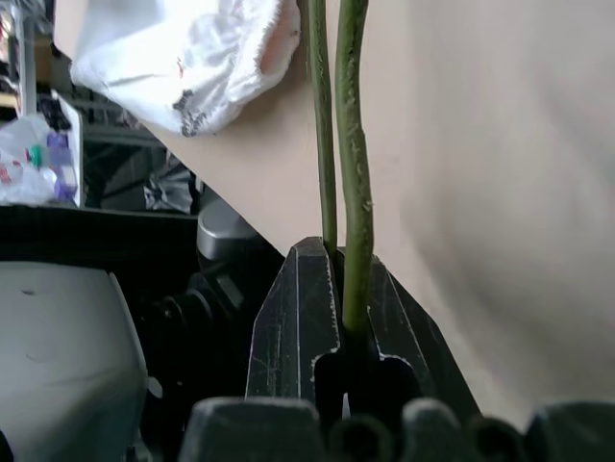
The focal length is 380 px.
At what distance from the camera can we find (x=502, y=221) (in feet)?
0.32

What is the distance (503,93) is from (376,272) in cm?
6.0

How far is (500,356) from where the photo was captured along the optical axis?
10.1 centimetres

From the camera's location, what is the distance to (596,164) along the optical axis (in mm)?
82

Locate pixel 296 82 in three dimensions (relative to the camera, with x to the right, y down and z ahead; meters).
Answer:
(-0.002, -0.058, 0.149)

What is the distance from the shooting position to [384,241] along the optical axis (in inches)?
4.99

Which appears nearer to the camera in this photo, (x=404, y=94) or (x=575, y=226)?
(x=575, y=226)

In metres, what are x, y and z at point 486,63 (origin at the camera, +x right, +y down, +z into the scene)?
(0.048, -0.043, 0.097)

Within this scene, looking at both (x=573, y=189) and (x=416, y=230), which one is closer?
(x=573, y=189)

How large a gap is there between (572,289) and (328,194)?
0.06 m

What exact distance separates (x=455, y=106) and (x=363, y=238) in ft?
0.21

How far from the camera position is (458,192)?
10.6cm

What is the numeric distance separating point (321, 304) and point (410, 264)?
6.3 cm

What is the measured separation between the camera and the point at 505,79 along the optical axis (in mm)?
94

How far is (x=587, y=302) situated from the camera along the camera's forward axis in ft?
0.28

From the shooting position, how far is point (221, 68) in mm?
148

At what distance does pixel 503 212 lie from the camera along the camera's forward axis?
0.10 meters

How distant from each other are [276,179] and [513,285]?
3.92 inches

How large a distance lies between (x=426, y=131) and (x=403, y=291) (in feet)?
0.20

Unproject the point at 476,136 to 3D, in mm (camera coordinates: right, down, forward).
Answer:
(47, -25, 101)

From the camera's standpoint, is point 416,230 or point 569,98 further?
point 416,230
